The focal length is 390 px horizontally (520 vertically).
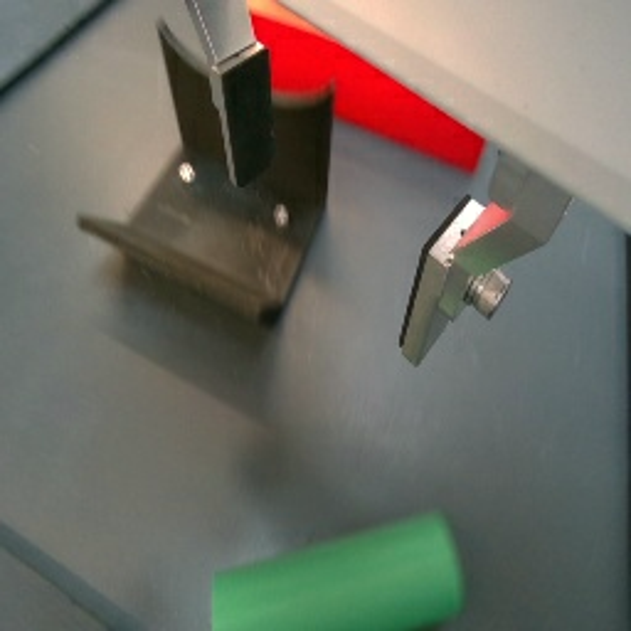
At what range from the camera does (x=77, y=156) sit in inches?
11.69

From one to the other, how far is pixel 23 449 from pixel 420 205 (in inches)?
10.82

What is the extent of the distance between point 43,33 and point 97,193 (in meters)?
0.16

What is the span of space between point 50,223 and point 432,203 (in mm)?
276

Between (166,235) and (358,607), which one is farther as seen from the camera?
(166,235)

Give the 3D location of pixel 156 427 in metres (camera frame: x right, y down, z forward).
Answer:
(-0.083, 0.046, 0.210)

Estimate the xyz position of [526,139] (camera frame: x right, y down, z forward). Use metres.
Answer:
(0.036, -0.022, 0.063)

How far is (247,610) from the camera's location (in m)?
0.15

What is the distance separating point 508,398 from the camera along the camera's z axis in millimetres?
223

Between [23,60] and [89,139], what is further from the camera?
[23,60]

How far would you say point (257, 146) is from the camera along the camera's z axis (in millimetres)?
170

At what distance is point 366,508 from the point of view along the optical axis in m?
0.20

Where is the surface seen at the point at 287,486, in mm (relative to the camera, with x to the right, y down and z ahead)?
(-11, 66, 199)

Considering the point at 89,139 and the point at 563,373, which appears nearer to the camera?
the point at 563,373

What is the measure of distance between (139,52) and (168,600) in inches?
13.82

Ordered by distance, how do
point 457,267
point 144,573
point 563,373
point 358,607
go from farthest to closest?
point 563,373, point 144,573, point 358,607, point 457,267

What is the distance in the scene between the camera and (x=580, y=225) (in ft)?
0.93

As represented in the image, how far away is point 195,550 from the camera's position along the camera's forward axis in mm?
185

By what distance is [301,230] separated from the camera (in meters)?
0.26

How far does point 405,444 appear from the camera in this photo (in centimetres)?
21.0

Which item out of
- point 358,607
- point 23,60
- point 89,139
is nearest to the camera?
point 358,607

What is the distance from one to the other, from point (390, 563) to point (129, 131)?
0.993ft

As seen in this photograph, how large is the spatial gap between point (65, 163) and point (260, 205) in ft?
0.52
